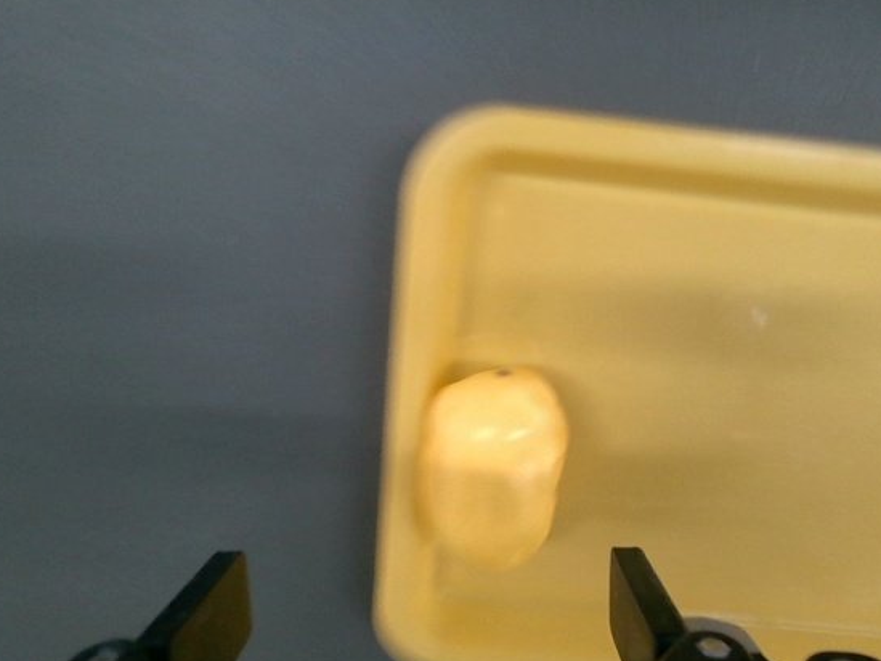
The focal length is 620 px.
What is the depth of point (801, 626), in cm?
33.3
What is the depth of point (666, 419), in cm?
29.9
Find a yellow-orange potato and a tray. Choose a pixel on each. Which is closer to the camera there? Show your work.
Yellow-orange potato: at (493, 467), depth ~ 25.0 cm
Tray: at (788, 443), depth ~ 30.3 cm
Depths: 25.0 < 30.3
Answer: yellow-orange potato
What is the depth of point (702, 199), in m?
0.270
